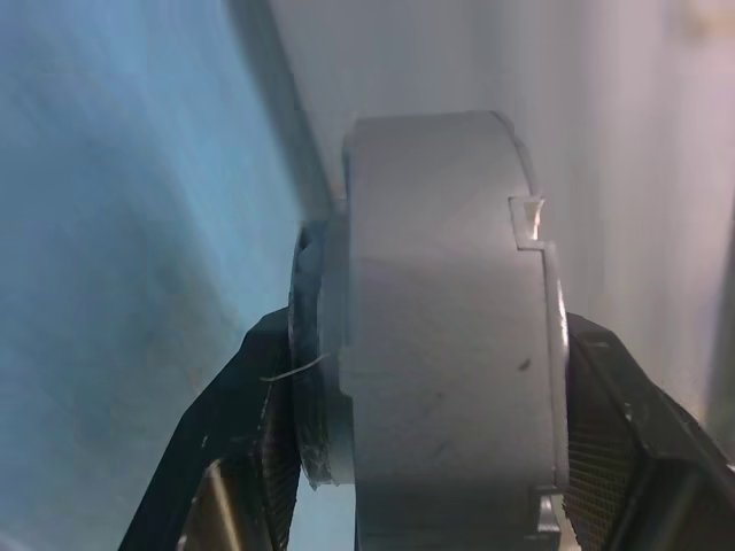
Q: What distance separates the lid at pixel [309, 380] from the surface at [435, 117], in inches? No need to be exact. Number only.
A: 2
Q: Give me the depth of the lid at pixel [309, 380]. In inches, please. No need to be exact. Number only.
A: 3
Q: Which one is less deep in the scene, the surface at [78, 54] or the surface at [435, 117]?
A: surface at [435, 117]
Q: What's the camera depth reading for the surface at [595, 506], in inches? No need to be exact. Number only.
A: 3
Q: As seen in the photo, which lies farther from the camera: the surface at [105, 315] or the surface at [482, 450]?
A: surface at [105, 315]
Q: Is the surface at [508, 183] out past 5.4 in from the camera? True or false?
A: false
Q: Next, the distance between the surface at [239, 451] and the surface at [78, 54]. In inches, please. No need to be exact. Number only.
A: 7
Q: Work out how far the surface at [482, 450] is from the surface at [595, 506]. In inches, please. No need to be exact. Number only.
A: 1
